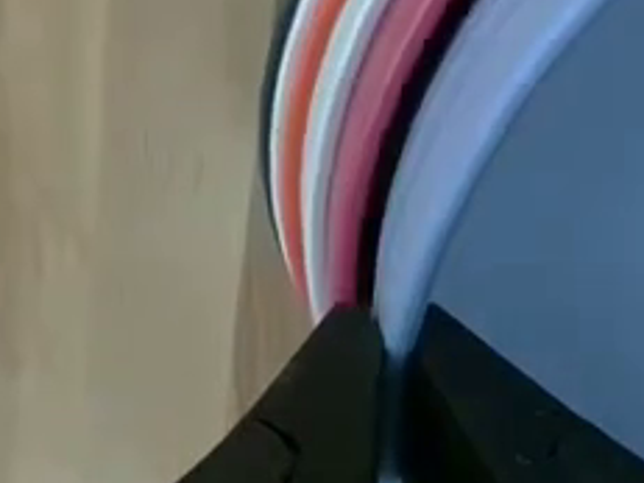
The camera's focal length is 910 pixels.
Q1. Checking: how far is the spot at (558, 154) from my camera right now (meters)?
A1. approx. 0.124 meters

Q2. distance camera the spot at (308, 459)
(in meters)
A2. approx. 0.069 meters

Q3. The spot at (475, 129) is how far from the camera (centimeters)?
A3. approx. 8.9 centimeters

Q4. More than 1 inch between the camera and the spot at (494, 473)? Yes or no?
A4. yes

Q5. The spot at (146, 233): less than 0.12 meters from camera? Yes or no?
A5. no

